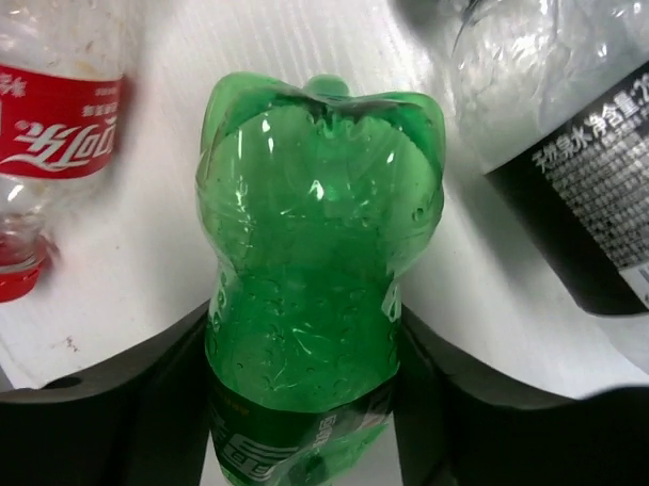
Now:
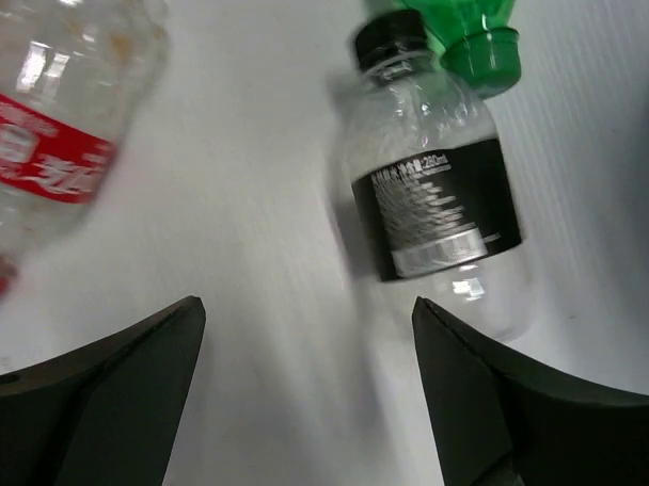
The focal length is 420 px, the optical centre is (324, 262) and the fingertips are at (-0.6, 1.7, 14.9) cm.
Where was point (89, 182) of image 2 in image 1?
[100, 142]
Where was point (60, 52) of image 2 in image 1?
out of view
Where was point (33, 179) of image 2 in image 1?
[21, 158]
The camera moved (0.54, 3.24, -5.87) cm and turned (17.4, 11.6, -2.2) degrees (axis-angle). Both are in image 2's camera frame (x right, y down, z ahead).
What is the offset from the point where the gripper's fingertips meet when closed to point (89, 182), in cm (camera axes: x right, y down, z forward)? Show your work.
Same point in image 1: (100, 142)
Lens distortion: small
With the camera's turn undone = (100, 142) rotated by (-17.4, -11.6, 2.2) degrees = (-7, 255)
Shift in x = -7 - 89 = -96 px
Pixels from centre = -7 - 324 = -331 px
Depth = (focal length * move right - pixels from centre * move ahead) / shift = (420 * 0.54 - (-331) * (-5.87)) / (-96) = (226.8 - 1942.97) / (-96) = -1716.17 / (-96) = 17.9 cm
Right of the camera = (x - centre x) * depth / focal length = (89 - 324) * 17.9 / 420 = -10.0 cm
Down from the camera = (y - centre y) * depth / focal length = (182 - 262) * 17.9 / 420 = -3.4 cm
Offset = (right, down, depth) - fingertips = (-10.0, -3.4, 17.9) - (-0.6, 1.7, 14.9) = (-9.4, -5.1, 3.0) cm
Would closing now pinch that exact spot? no
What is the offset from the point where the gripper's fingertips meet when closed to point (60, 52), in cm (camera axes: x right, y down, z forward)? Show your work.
Same point in image 1: out of view, so can't triangulate
Estimated depth ~ 15.6 cm
Right of the camera ~ -10.0 cm
Down from the camera ~ -7.9 cm
Offset = (right, down, depth) - fingertips = (-10.0, -7.9, 15.6) - (-0.6, 1.7, 14.9) = (-9.4, -9.6, 0.7) cm
Would closing now pinch that exact spot? no
